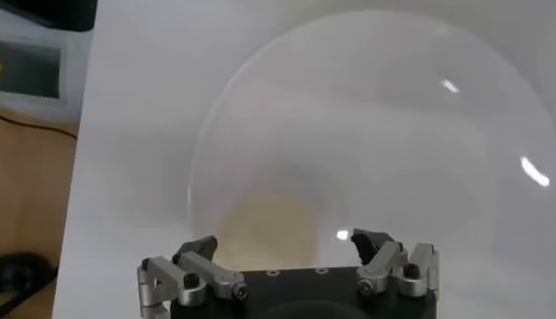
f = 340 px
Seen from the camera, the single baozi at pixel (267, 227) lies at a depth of 29.9 centimetres.
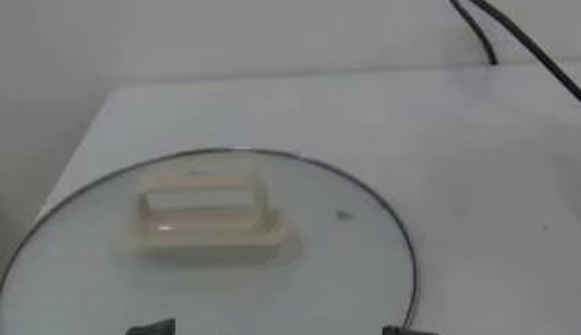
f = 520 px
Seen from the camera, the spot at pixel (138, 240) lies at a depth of 32.7 centimetres.
